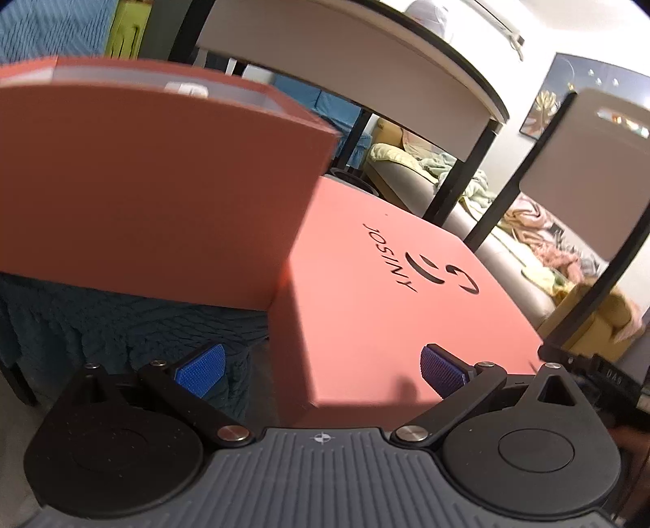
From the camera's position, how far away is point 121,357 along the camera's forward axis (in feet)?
0.75

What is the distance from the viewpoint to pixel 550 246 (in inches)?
40.65

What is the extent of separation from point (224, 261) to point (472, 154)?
71.9 centimetres

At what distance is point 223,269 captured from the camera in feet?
0.53

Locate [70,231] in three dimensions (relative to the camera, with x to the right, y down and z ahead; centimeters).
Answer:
(-12.9, -2.1, 11.6)

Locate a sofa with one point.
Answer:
(466, 227)

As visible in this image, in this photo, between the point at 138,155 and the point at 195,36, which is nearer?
the point at 138,155

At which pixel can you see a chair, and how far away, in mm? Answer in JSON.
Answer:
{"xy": [365, 77], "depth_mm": 514}

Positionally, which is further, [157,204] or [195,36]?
[195,36]

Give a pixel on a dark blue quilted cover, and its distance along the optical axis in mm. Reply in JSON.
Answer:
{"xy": [101, 317], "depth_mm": 197}

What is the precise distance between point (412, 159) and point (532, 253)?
3.386 ft

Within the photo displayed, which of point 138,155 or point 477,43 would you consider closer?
point 138,155

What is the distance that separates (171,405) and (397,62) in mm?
647

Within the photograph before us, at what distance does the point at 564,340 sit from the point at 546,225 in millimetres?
1055

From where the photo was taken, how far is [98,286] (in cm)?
14.1

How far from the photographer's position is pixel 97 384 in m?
0.07

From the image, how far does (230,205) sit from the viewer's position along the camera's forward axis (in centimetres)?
13.8

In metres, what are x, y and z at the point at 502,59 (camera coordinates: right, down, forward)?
(1.598, -1.887, 1.832)

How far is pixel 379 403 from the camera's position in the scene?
0.12 meters

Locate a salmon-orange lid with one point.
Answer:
(386, 293)

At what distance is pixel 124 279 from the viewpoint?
0.14 meters
